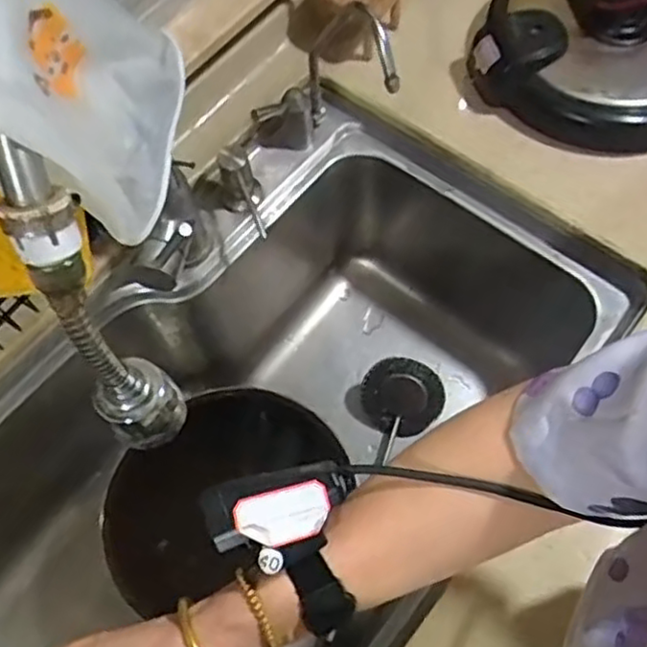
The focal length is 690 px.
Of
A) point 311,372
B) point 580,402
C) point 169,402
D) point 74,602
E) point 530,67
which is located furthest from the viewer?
point 311,372

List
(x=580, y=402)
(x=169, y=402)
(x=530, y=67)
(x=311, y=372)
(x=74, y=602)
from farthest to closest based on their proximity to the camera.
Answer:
(x=311, y=372), (x=74, y=602), (x=530, y=67), (x=169, y=402), (x=580, y=402)

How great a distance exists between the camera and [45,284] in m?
0.329

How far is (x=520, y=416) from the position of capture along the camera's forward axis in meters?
0.345

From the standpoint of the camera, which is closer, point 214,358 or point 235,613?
point 235,613

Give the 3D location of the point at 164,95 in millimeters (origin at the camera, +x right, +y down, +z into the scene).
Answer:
(-85, -123, 388)

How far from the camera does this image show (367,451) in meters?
0.829

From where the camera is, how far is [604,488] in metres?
0.316

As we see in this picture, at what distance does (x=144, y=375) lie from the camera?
0.431m

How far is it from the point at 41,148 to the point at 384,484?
0.223m

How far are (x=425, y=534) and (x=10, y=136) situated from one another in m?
0.268

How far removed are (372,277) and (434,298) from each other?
0.283ft

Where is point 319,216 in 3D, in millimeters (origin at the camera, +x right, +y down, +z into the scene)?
(-4, -131, 866)

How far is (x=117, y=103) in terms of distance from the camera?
1.236 ft

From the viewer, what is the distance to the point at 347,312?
35.65 inches

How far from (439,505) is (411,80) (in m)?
0.553

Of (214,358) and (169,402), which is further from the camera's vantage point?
(214,358)

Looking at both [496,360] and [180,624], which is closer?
[180,624]

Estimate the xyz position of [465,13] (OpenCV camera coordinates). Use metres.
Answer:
(0.165, -0.356, 0.819)

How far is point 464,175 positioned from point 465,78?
0.110m

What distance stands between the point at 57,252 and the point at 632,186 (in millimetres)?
549

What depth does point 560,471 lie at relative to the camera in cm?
33.3

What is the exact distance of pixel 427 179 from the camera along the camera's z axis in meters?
0.755
